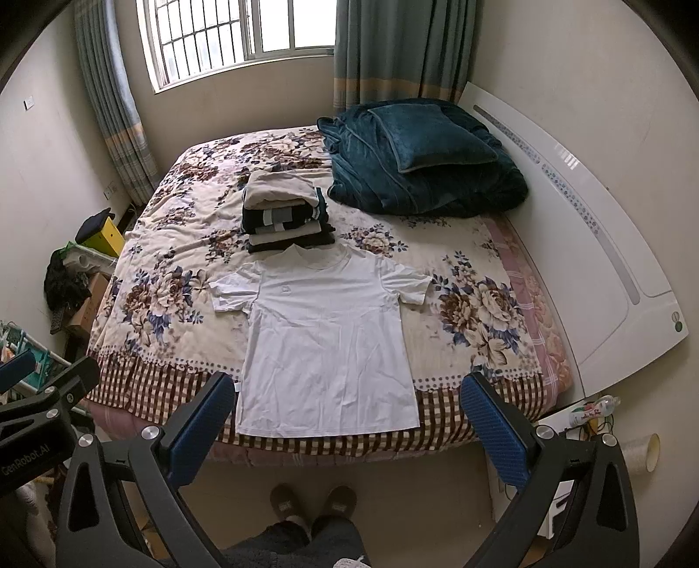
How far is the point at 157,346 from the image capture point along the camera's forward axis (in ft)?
2.28

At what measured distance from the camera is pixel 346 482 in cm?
90.4

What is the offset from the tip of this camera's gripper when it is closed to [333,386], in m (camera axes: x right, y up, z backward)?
(-0.044, -0.196, -0.535)

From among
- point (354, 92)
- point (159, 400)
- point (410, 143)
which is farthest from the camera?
point (354, 92)

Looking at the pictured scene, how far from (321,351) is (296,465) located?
0.34 meters

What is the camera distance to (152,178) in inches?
62.68

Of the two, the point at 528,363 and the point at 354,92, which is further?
the point at 354,92

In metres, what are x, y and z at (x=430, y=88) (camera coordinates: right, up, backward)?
(0.546, 1.425, -1.377)

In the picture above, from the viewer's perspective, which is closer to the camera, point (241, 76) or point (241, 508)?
point (241, 508)

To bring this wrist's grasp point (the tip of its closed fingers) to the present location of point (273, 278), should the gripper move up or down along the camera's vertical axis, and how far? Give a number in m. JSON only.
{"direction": "up", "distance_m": 0.093}

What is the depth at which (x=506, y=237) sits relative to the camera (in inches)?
39.71

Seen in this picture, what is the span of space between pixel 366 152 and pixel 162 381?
116.0cm

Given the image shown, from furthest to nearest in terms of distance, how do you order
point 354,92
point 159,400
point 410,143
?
point 354,92 > point 410,143 > point 159,400

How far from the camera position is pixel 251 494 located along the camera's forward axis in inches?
32.96

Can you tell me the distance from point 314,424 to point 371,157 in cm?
101.0

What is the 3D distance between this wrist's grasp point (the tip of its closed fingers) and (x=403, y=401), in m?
0.59

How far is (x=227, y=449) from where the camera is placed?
573 mm

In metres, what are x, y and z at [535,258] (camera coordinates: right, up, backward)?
(0.790, 0.162, -0.945)

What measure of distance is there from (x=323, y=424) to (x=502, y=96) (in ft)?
5.66

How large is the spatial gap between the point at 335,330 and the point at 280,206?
44.4cm

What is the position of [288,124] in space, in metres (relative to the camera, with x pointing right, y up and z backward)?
(-0.450, 1.251, -1.632)

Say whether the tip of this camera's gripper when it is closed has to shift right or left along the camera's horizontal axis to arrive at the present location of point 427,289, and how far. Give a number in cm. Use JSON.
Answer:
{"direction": "right", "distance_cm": 24.4}

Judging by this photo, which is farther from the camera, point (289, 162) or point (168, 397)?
point (289, 162)

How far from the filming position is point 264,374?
2.197 feet

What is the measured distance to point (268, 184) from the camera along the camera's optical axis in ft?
2.72

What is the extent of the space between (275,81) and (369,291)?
5.309 feet

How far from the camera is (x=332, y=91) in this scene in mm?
1455
